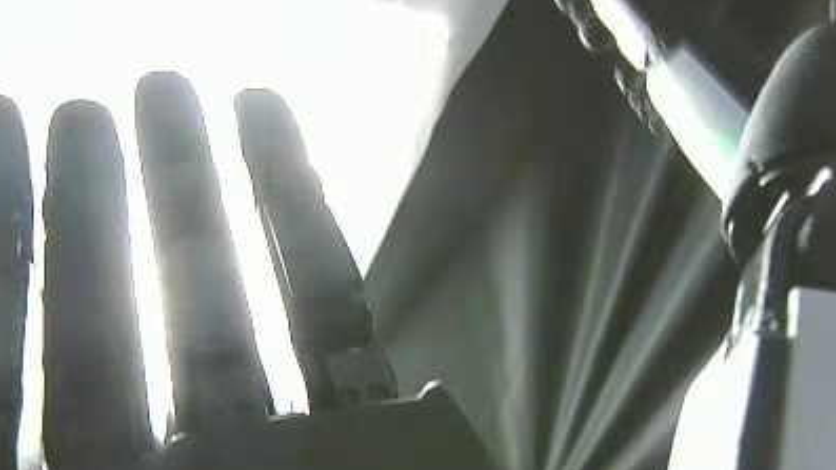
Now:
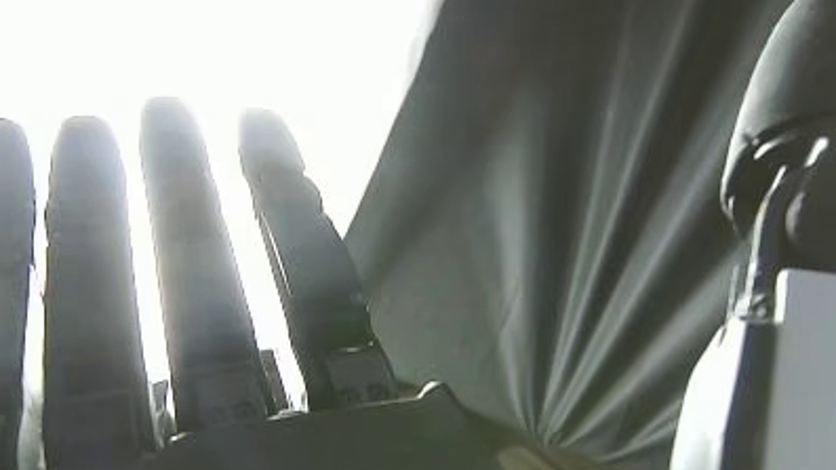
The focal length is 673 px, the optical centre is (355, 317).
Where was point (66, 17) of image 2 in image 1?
[95, 94]
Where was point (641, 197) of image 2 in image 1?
[640, 274]
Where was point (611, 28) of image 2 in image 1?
[612, 114]
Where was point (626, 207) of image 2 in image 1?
[626, 284]
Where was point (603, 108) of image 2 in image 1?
[603, 188]
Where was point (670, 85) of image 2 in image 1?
[668, 169]
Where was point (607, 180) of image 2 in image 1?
[608, 257]
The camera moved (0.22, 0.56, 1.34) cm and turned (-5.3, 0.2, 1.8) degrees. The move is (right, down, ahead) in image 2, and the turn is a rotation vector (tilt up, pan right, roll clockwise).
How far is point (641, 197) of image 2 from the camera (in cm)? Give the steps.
In image 1: (640, 274)
Lens distortion: small
Without the rotation = (640, 274) rotated by (5.3, -0.2, -1.8) degrees = (638, 202)
Shift in y = 202 - 197 = 5 px, too small to triangulate
Estimated depth ≈ 83.3 cm
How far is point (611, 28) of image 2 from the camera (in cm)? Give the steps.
In image 1: (612, 114)
Lens distortion: small
Without the rotation = (612, 114) rotated by (5.3, -0.2, -1.8) degrees = (610, 36)
Shift in y = 36 - 28 = 8 px, too small to triangulate
Estimated depth ≈ 78.4 cm
